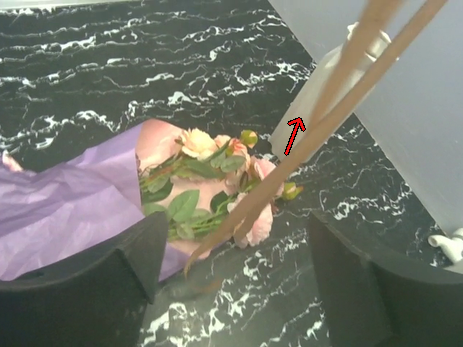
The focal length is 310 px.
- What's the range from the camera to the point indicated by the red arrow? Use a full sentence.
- The camera's distance to the point indicated by the red arrow comes out to 47.0 centimetres.
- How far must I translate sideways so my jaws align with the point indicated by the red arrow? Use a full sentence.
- Laterally, the point indicated by the red arrow lies away from the gripper tips by 9.3 centimetres to the right.
